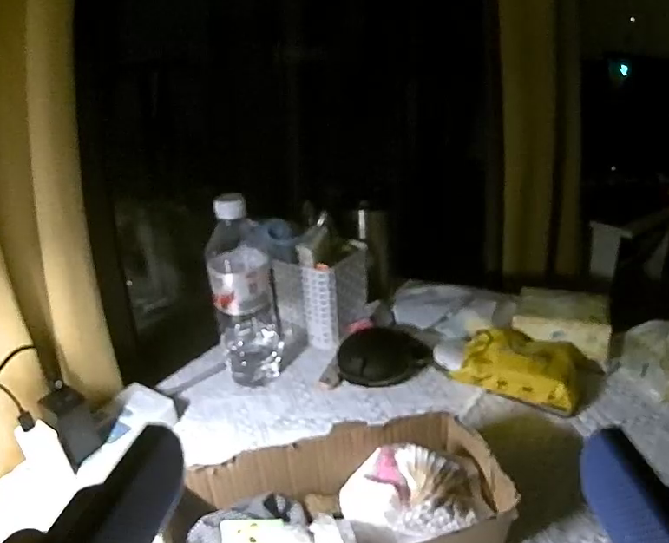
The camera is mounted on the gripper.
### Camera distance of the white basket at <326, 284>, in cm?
64.8 cm

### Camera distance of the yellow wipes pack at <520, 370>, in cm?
53.7 cm

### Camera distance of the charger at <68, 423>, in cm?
44.2 cm

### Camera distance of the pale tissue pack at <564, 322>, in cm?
58.0 cm

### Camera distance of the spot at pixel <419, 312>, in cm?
70.1 cm

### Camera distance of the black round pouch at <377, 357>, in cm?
59.4 cm

